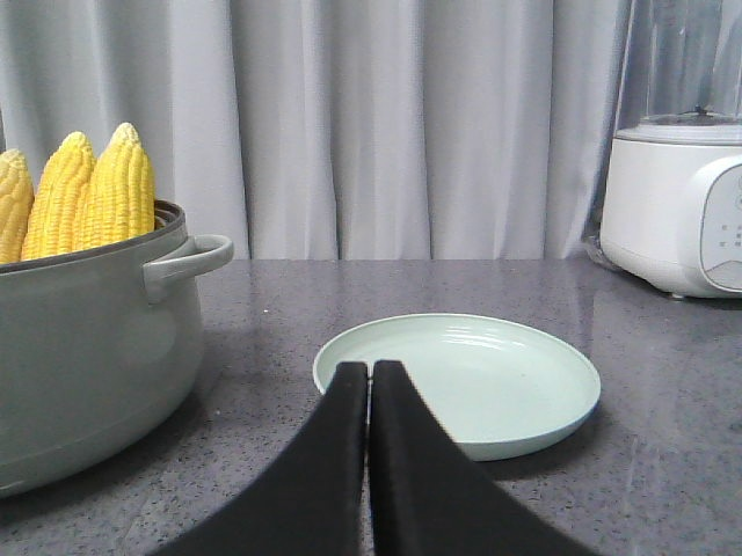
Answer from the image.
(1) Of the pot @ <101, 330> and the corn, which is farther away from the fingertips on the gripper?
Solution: the corn
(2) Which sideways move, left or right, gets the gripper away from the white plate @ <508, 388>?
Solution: left
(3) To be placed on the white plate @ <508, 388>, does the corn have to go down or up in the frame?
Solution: down
